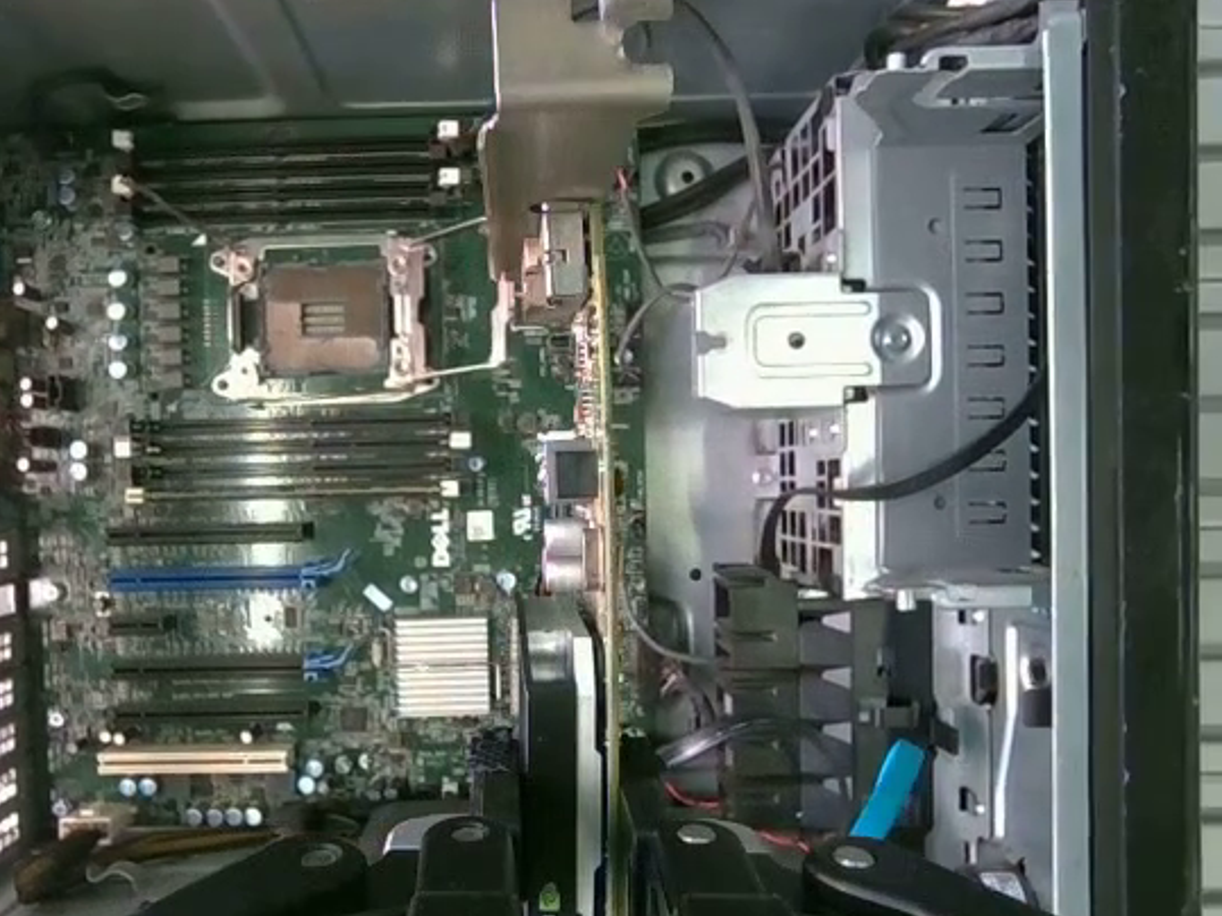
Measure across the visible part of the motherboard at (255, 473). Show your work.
Physical size ~ 28.9 cm
Edges: (14, 488), (641, 451)
Size in pixels = sqrt((641 - 14)**2 + (488 - 451)**2) = 628 px
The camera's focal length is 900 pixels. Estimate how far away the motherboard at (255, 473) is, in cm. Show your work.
Distance = focal length * physical size / size in pixels = 900 * 28.9 / 628 = 41.4 cm
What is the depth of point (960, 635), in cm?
32.6
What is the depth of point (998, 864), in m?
0.311
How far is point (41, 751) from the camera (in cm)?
41.2
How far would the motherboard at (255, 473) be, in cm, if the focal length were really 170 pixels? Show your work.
Distance = focal length * physical size / size in pixels = 170 * 28.9 / 628 = 7.8 cm
